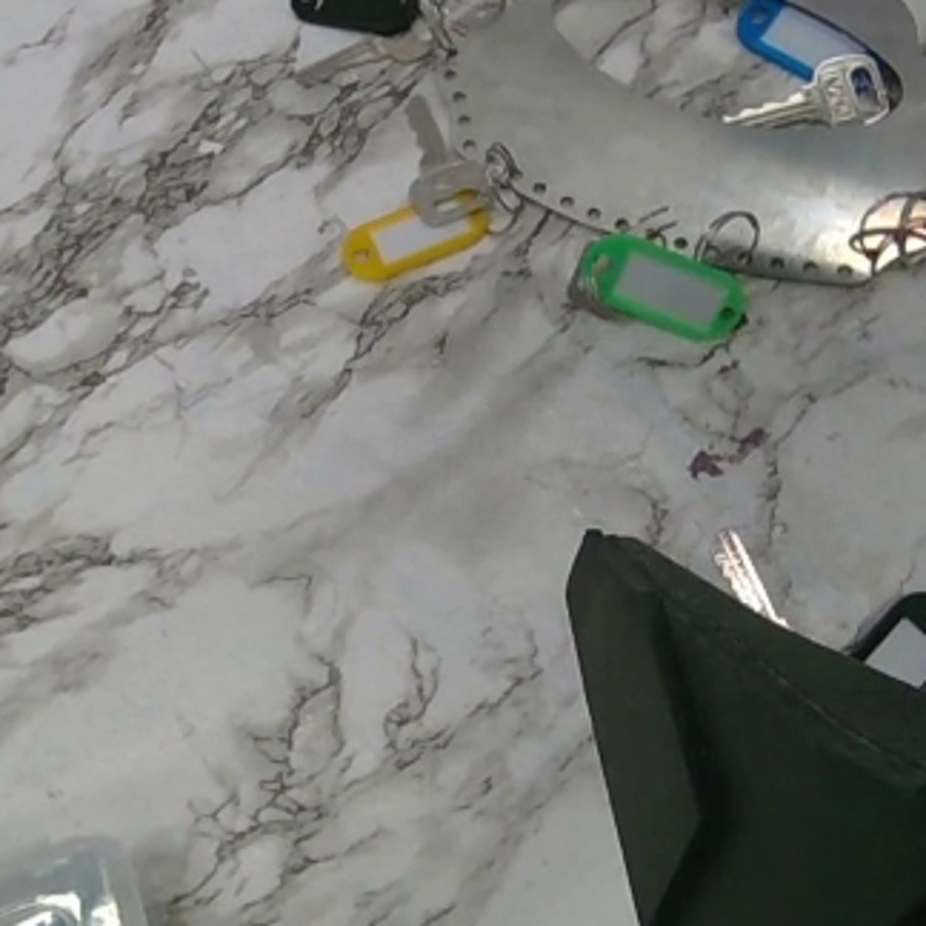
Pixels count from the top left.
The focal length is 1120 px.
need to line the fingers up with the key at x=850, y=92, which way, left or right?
Right.

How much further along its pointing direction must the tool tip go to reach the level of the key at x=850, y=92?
23.1 cm.

